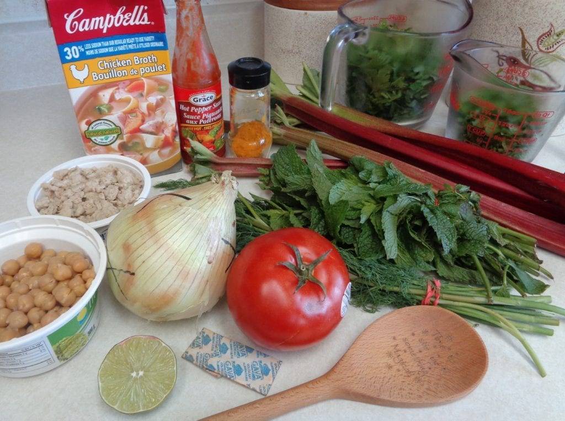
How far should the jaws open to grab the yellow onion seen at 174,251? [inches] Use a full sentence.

Width-wise, the yellow onion seen at 174,251 comes in at 3.6 inches.

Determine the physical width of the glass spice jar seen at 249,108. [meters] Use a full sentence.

A grasp on the glass spice jar seen at 249,108 requires a jaw opening of about 0.040 meters.

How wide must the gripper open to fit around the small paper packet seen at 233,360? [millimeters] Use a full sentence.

The width of the small paper packet seen at 233,360 is 25 millimeters.

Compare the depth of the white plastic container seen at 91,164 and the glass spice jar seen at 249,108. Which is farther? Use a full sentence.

Measured from the camera, the farther of the white plastic container seen at 91,164 and the glass spice jar seen at 249,108 is the glass spice jar.

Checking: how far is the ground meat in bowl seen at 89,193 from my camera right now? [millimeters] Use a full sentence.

The ground meat in bowl seen at 89,193 appears at a camera distance of 446 millimeters.

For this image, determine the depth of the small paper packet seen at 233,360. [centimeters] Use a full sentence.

Looking through the camera, the small paper packet seen at 233,360 is about 37.8 centimeters away.

